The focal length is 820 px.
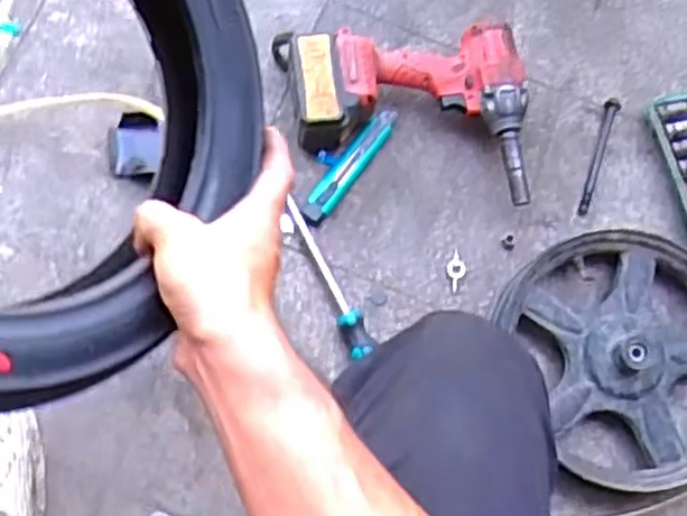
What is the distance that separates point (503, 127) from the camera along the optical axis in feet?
2.918

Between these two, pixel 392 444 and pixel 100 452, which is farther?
pixel 100 452

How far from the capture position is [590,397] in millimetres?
841

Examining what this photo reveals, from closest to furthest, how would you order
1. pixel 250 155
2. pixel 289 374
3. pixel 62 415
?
pixel 289 374 < pixel 250 155 < pixel 62 415

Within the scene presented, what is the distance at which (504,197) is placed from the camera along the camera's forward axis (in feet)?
3.019

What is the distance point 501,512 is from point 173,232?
28.1cm

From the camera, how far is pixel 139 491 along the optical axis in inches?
32.21

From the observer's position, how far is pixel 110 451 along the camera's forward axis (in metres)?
0.821

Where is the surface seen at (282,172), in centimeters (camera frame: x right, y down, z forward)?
(-3.7, -5.3, 50.9)

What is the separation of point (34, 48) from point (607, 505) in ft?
2.577

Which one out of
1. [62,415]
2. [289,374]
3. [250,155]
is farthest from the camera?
[62,415]

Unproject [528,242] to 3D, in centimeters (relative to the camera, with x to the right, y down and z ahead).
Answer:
(20.1, -1.6, 90.6)

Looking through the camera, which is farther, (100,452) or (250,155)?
(100,452)

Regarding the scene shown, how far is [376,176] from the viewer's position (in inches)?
35.93

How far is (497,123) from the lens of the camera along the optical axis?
89.1 cm

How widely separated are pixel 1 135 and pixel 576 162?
0.635 meters

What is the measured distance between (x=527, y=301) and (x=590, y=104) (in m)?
0.255

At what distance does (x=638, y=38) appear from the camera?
971mm

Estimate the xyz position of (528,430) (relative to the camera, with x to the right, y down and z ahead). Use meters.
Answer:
(0.131, 0.122, 0.589)

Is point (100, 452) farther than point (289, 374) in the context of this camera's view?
Yes

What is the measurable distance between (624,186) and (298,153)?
365 mm

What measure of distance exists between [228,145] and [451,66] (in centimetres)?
44.8

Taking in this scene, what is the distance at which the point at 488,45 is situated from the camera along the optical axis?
88.7 centimetres
